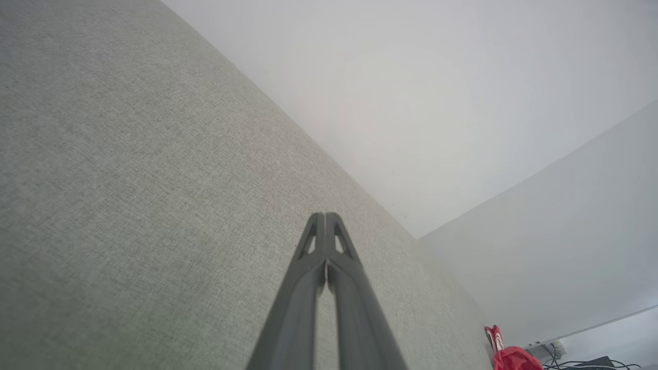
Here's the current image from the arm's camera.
For point x=364, y=251 and point x=74, y=290, whose distance to the camera is larger?
a. point x=74, y=290
b. point x=364, y=251
b
For point x=538, y=197 and point x=243, y=266, whose distance to the camera is larger?
a. point x=538, y=197
b. point x=243, y=266
a
For point x=395, y=186 and point x=75, y=144, whose distance to the camera is larger?
a. point x=395, y=186
b. point x=75, y=144
a
